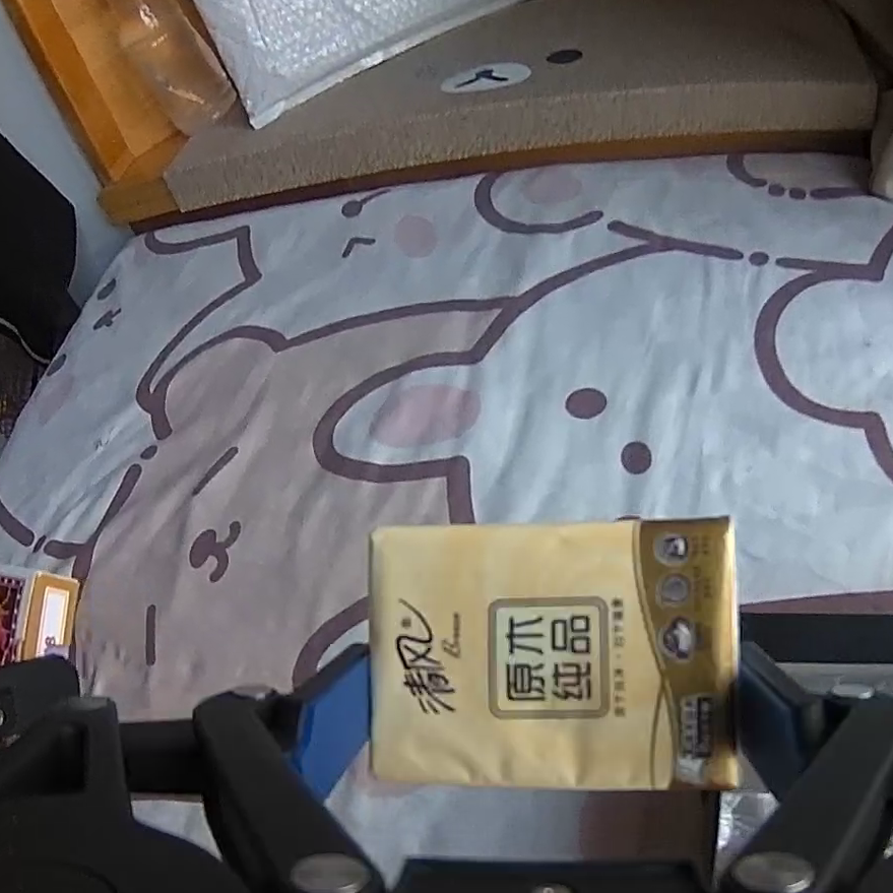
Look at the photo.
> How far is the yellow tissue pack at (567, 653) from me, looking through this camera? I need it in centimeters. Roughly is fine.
12 centimeters
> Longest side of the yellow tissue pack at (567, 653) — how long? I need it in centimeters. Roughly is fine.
6 centimeters
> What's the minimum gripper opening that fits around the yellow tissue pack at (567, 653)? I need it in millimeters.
44 millimeters
